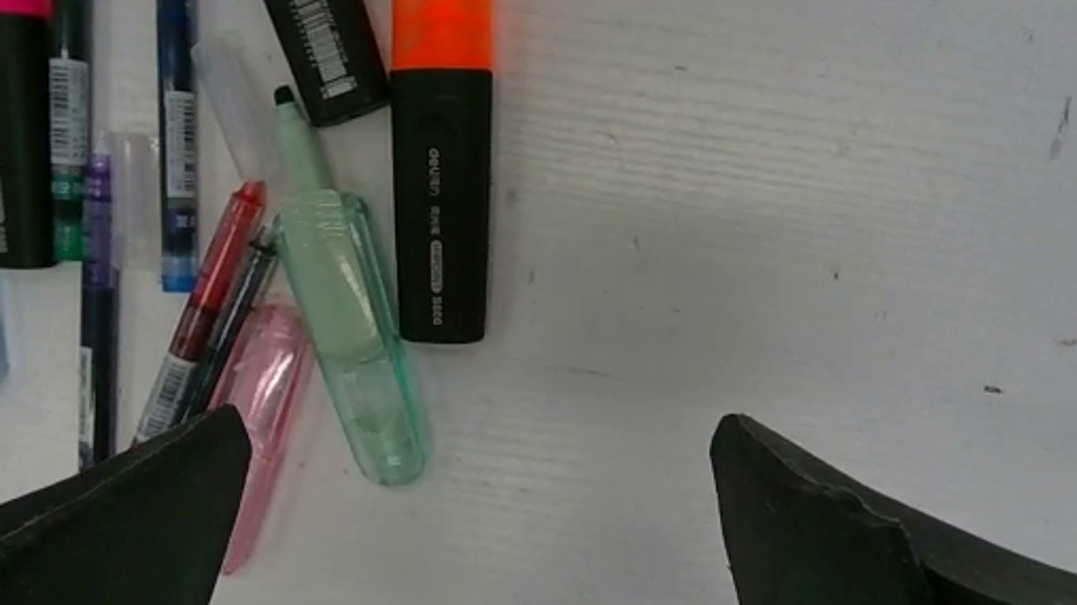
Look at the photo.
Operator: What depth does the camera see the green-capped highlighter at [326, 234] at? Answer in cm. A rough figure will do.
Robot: Roughly 23 centimetres.
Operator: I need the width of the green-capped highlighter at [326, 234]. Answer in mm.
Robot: Somewhere near 25 millimetres.
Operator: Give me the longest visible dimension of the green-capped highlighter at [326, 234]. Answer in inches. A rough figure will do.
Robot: Looks like 5 inches.
